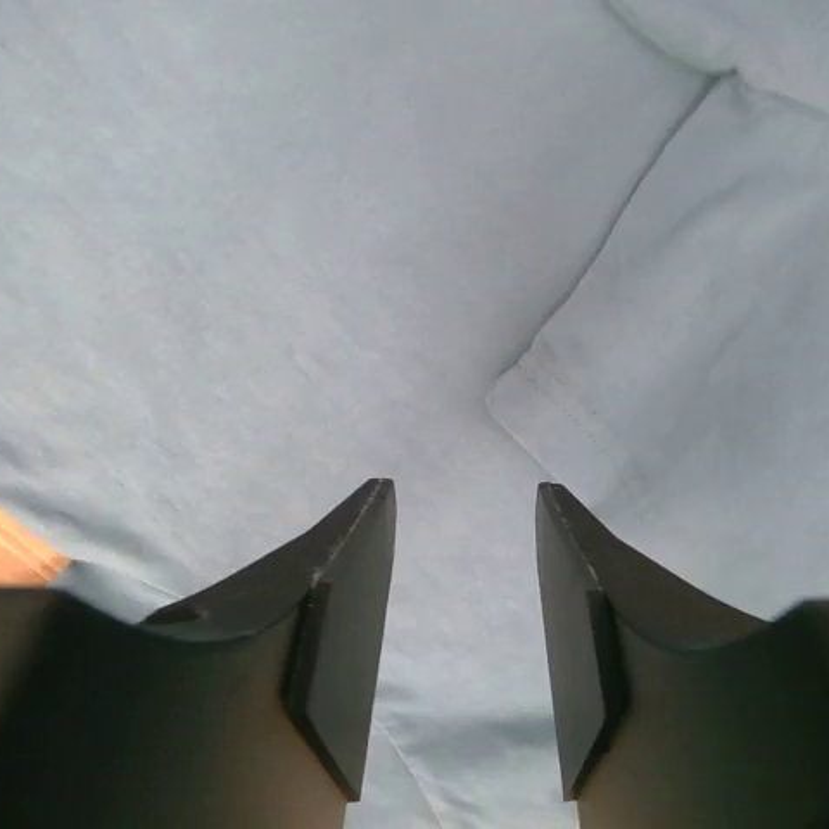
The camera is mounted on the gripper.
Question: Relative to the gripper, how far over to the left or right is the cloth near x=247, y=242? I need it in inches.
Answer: left: 2.7

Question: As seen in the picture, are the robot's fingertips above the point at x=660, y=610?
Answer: yes

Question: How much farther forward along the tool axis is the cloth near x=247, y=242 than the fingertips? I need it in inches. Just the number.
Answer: 3.8

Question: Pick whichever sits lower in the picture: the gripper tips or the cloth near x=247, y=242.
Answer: the gripper tips

